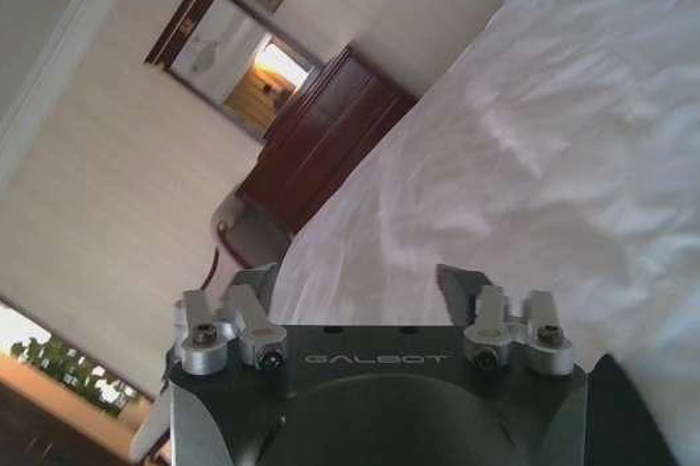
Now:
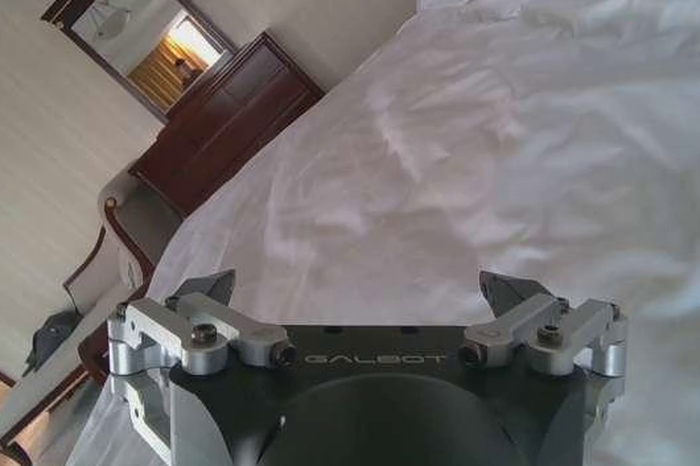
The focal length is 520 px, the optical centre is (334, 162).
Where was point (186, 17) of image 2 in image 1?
[271, 41]
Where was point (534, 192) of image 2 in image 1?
[680, 174]
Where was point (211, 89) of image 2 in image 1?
[304, 106]
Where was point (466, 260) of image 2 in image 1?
[610, 254]
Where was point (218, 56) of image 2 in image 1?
[306, 74]
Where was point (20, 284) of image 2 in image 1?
[150, 308]
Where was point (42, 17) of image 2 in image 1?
[146, 61]
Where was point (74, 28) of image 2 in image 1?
[173, 67]
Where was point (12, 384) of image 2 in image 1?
[152, 401]
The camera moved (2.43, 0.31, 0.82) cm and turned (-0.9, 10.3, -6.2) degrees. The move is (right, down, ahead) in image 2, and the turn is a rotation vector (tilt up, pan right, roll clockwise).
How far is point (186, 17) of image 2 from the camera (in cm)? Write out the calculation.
In image 1: (271, 41)
Lens distortion: small
Without the rotation = (271, 41) rotated by (0.9, -10.3, 6.2) degrees = (187, 16)
Parallax in x = 187 - 186 = 1 px, too small to triangulate
Depth ~ 325.7 cm
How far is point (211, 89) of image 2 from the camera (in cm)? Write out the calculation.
In image 1: (304, 106)
Lens distortion: small
Without the rotation = (304, 106) rotated by (0.9, -10.3, 6.2) degrees = (215, 88)
Parallax in x = 215 - 211 = 4 px, too small to triangulate
Depth ~ 297.9 cm
